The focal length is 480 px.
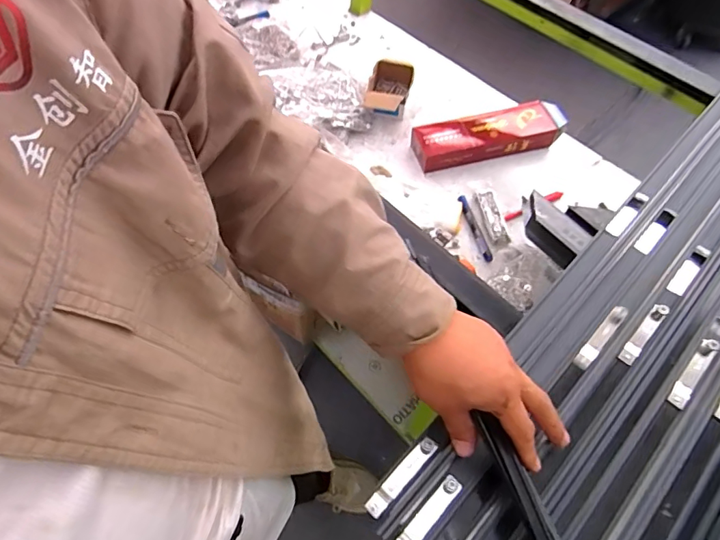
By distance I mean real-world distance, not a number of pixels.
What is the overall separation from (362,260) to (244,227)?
90mm

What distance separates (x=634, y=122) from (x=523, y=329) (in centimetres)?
186.0

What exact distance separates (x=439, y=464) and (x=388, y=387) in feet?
2.566

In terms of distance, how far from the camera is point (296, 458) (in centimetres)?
46.0

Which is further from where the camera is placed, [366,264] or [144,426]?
[366,264]

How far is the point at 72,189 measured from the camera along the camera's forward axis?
200mm

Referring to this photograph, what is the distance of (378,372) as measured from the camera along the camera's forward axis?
123.5 centimetres

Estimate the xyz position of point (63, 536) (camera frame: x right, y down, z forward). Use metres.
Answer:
(-0.136, 0.122, 0.221)

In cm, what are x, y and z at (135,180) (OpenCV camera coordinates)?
(-10.2, -4.1, 21.9)

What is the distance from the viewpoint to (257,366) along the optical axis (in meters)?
0.385

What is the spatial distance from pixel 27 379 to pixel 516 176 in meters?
0.924

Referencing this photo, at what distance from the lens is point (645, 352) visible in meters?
0.490

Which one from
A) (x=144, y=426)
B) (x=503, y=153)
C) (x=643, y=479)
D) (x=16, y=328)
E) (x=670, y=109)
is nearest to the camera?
(x=16, y=328)

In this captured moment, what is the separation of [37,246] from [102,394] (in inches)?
2.94

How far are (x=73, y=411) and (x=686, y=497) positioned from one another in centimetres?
45.7

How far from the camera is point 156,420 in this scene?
0.250 metres

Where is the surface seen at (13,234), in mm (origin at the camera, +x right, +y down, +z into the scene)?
(-127, -13, 176)

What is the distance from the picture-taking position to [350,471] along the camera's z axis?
1182 millimetres

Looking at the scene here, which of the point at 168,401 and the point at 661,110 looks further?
the point at 661,110

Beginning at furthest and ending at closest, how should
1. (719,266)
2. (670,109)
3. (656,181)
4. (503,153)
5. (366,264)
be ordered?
1. (670,109)
2. (503,153)
3. (656,181)
4. (719,266)
5. (366,264)

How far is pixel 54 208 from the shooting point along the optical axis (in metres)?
0.193

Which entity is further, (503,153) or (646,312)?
(503,153)

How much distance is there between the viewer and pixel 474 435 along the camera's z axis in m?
0.412
